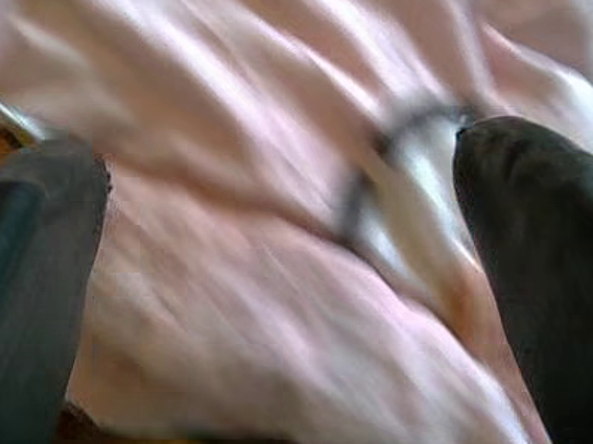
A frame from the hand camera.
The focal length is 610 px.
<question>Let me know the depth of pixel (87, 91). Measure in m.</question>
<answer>Approximately 0.160 m.</answer>
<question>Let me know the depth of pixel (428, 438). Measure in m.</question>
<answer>Approximately 0.150 m.</answer>
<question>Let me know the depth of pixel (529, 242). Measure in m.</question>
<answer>Approximately 0.079 m.</answer>
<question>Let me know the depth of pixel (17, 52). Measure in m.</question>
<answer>Approximately 0.167 m.</answer>
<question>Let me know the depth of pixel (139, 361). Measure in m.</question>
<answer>Approximately 0.151 m.</answer>
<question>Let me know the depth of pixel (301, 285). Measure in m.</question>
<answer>Approximately 0.147 m.</answer>
